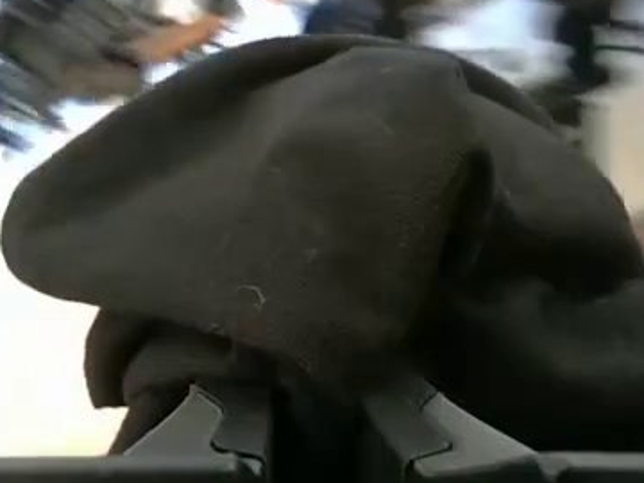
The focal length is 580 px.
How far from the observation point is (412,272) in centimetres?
9.5

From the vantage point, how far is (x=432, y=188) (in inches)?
3.80

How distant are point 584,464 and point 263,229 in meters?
0.06

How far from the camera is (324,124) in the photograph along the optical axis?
0.10m

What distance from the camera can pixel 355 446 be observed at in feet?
0.25

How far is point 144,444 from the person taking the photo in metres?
0.06

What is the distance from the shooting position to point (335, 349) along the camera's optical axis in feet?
0.28

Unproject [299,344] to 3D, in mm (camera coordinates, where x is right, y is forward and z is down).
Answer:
(-4, 92, 16)

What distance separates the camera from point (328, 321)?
0.09m

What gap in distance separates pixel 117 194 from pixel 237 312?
0.114 ft

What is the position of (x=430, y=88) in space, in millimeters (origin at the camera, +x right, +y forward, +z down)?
(18, 103, -26)

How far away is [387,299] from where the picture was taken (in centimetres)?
9.4

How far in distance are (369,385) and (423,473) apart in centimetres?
2.2

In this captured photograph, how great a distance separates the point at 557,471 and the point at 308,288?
0.06m

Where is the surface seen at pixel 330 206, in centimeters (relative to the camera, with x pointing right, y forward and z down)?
(0.1, 9.4, -0.6)

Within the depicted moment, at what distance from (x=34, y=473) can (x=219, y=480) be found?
0.01 meters

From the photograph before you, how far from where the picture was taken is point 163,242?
97 mm
